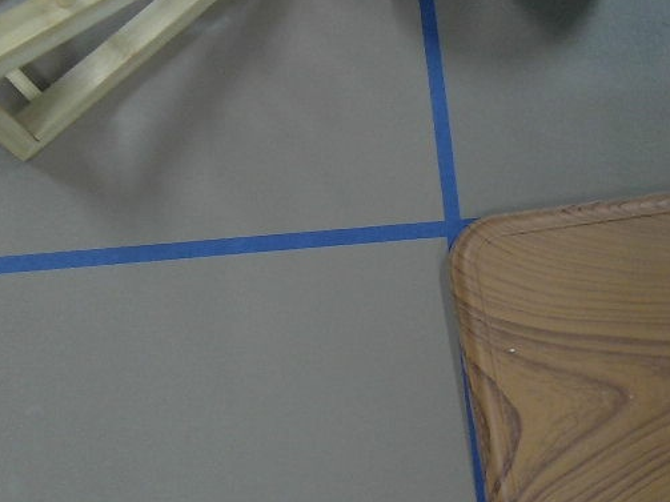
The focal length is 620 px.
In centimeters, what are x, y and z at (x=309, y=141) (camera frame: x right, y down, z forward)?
(-1.6, -6.8, 38.5)

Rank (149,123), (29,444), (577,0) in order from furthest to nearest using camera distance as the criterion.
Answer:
(577,0), (149,123), (29,444)

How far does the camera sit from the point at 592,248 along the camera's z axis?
37.1 centimetres

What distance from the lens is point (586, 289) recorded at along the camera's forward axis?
1.203 ft

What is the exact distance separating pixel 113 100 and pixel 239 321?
0.158m

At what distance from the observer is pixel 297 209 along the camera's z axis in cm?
37.7

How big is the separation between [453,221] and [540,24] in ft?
0.480

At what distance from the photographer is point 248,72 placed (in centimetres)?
39.0

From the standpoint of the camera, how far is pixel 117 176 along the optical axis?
375 millimetres

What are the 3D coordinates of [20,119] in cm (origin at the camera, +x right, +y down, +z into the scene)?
(-18.4, -7.7, 36.1)

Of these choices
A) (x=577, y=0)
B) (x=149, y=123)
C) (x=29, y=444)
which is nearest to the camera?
(x=29, y=444)

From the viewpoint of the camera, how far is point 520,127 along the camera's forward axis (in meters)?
0.394

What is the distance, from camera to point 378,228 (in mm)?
378

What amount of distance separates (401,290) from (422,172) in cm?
7.5

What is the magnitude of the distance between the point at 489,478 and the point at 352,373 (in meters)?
0.097

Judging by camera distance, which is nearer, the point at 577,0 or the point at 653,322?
the point at 653,322

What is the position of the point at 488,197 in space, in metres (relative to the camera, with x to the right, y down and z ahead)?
(0.095, -0.033, 0.385)

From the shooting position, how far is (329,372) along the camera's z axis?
362 millimetres

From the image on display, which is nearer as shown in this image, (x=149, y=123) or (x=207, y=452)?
(x=207, y=452)

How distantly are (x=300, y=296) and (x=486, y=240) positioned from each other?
0.115 metres

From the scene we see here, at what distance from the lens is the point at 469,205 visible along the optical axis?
383 millimetres

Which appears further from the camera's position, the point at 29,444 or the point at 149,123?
the point at 149,123

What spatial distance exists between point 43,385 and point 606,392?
12.72 inches
